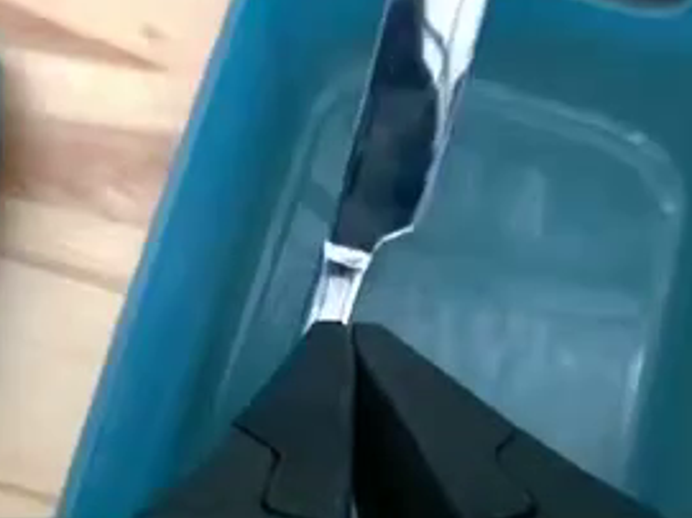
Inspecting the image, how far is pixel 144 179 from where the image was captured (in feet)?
0.80

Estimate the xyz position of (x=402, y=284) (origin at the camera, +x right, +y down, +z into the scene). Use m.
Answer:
(0.015, 0.007, 0.241)

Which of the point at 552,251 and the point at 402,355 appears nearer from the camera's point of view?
the point at 402,355

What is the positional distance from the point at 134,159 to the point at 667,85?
15.2cm

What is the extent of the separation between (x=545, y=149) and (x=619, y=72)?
0.03m

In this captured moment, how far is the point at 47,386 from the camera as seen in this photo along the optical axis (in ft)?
0.76

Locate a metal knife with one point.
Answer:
[425, 34]

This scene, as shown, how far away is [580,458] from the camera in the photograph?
0.777 feet

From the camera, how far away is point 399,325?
0.24 m

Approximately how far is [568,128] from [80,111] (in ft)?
0.48

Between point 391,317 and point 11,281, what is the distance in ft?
0.36

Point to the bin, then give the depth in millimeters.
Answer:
(218,213), 198 millimeters

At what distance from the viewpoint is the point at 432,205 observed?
24.5 centimetres

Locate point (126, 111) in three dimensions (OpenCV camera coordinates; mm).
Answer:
(-67, -45, 246)

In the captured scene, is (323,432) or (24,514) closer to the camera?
(323,432)

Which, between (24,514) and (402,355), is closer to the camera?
(402,355)

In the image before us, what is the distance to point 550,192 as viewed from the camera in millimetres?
249

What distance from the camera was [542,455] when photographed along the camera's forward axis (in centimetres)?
7.1

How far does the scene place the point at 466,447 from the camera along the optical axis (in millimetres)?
72
